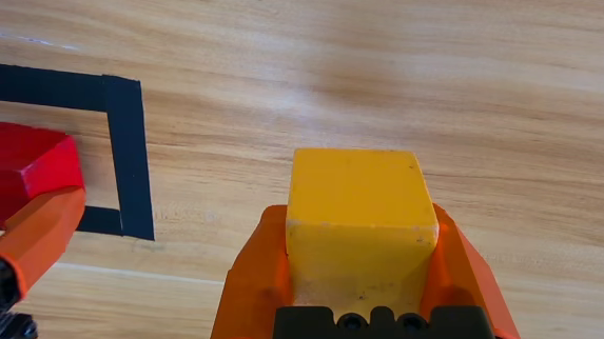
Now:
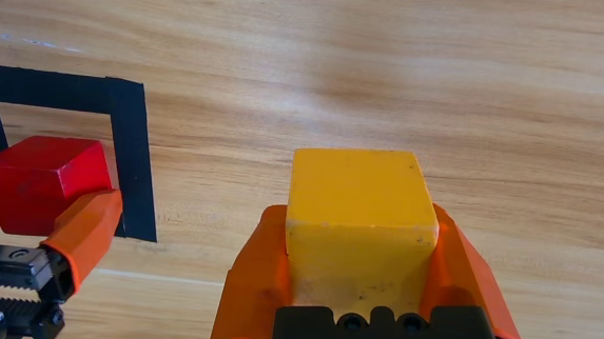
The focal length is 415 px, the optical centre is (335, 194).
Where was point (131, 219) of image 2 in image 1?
[128, 217]
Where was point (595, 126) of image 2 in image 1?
[593, 124]
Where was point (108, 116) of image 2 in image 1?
[104, 114]
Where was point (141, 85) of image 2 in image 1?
[138, 83]
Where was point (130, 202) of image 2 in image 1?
[127, 200]
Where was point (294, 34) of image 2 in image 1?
[291, 31]
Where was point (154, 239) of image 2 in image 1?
[151, 237]
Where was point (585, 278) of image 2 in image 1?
[583, 275]
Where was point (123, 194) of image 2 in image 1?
[120, 192]
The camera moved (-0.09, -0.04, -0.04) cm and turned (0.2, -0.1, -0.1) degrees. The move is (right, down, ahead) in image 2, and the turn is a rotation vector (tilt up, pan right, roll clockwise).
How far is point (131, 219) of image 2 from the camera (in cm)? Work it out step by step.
In image 1: (128, 217)
Lens distortion: small
Without the rotation = (128, 217) rotated by (-0.2, 0.1, 0.1) degrees = (129, 218)
Shift in x = 129 - 131 = -2 px, too small to triangulate
Depth by eye ≈ 25.5 cm
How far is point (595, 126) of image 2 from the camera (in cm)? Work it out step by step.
In image 1: (593, 124)
Lens distortion: small
Without the rotation = (593, 124) rotated by (-0.2, 0.1, 0.1) degrees = (594, 126)
Shift in x = 594 - 595 = -1 px, too small to triangulate
Depth by eye ≈ 22.0 cm
